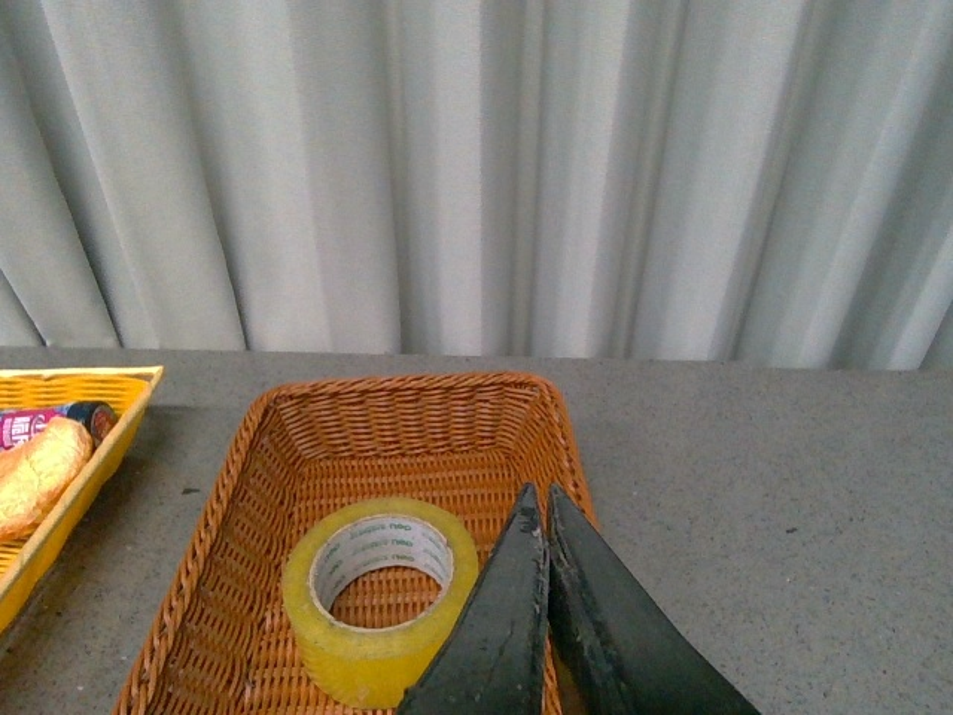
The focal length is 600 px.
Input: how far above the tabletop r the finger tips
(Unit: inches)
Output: 10.6
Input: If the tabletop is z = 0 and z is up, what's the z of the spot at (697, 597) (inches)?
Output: 0.0
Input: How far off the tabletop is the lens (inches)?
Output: 13.4
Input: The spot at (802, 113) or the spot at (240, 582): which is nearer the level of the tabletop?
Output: spot at (240, 582)
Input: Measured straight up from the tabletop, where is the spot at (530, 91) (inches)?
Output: 10.7
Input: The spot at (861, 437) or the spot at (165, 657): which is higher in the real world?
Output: spot at (165, 657)
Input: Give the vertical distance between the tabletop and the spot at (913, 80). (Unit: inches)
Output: 11.3
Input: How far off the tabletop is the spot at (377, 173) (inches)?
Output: 7.9
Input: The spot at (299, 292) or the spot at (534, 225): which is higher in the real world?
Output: spot at (534, 225)
